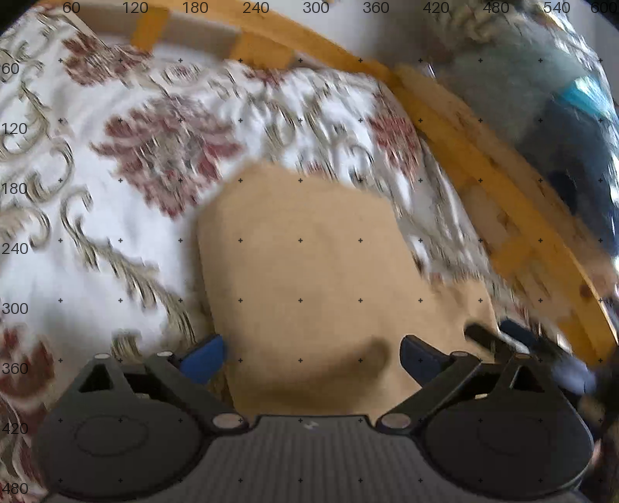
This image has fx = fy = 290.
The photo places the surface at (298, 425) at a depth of 58 mm.
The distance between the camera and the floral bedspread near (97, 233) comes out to 163 mm.
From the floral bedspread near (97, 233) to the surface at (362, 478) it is 215 mm.
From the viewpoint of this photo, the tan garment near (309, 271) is 164 mm away.
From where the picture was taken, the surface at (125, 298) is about 155 mm away.
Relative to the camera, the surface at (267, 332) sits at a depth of 140 mm.
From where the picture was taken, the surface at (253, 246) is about 164 mm away.
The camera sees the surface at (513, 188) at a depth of 426 mm.
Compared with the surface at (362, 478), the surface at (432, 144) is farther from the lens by 489 mm.
